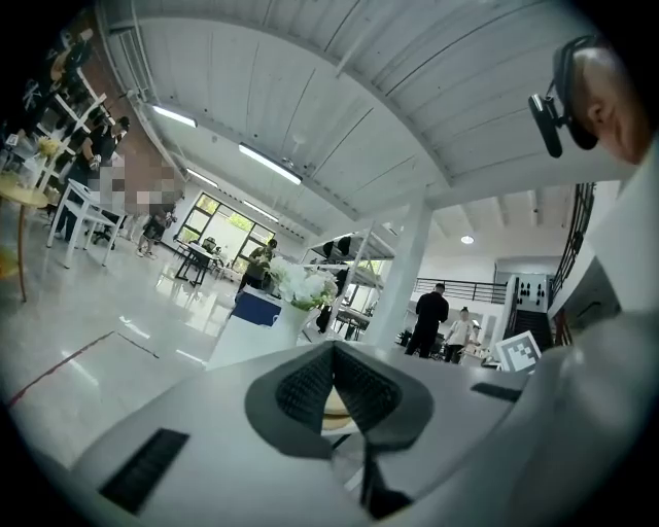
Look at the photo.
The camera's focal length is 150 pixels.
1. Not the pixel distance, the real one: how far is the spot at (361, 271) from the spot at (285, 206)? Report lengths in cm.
~349.5 centimetres
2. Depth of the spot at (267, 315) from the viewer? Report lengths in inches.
~74.9 inches
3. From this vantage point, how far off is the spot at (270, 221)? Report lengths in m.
~4.491 metres
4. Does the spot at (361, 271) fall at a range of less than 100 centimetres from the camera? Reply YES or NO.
NO
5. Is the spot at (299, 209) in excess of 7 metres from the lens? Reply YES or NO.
NO
